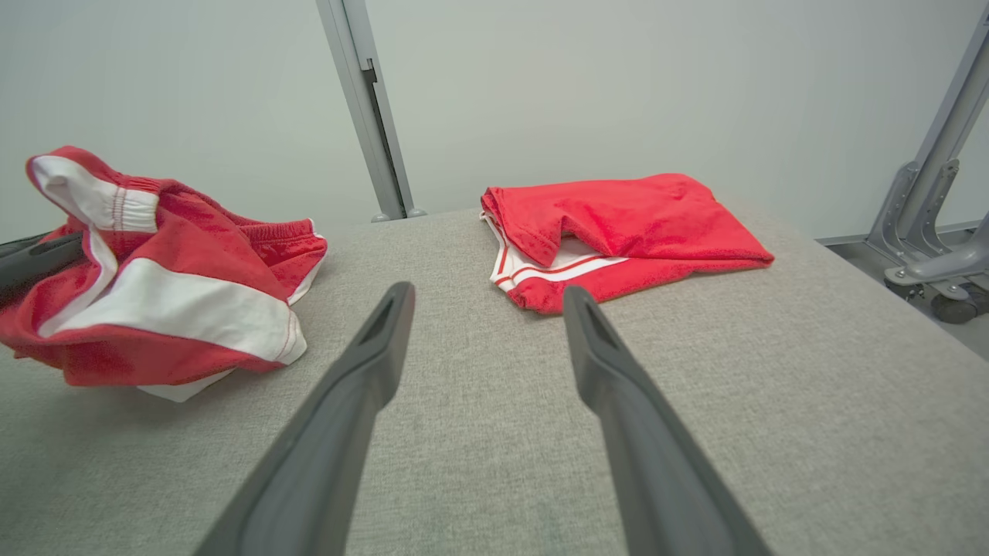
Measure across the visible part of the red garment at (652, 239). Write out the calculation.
Actual size ≈ 19.8 cm
Edges: (499, 252), (748, 232)
Size in the image = √((748 - 499)² + (252 - 232)²) = 250 px
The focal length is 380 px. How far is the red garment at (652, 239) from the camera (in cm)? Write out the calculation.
Distance = focal length × actual size / size in the image = 380 × 19.8 / 250 = 30.1 cm
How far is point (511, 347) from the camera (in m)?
0.236
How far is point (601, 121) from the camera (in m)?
0.640
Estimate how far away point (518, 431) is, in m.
0.191
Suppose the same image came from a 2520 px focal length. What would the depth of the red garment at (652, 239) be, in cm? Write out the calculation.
Distance = focal length × actual size / size in the image = 2520 × 19.8 / 250 = 199.6 cm
